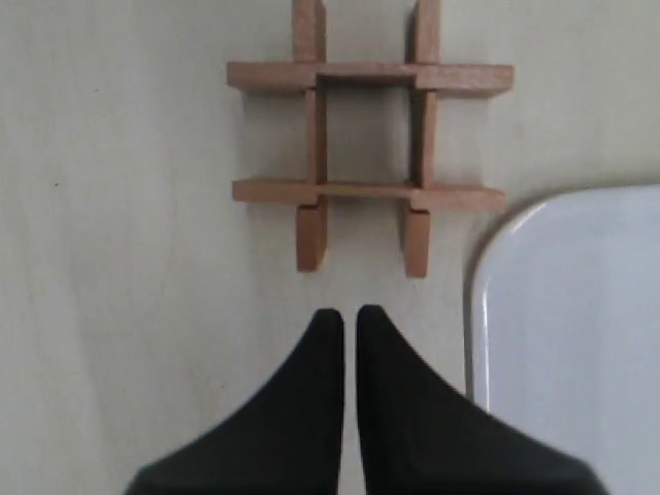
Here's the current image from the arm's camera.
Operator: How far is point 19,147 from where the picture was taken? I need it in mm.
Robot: It's 169 millimetres away.
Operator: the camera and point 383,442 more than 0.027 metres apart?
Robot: Yes.
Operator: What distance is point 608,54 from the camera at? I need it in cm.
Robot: Estimated at 15.1 centimetres.
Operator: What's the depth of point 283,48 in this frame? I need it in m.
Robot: Around 0.157 metres.
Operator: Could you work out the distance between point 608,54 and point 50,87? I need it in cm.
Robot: About 17.3 centimetres, straight-line.
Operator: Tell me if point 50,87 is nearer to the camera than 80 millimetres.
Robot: No.
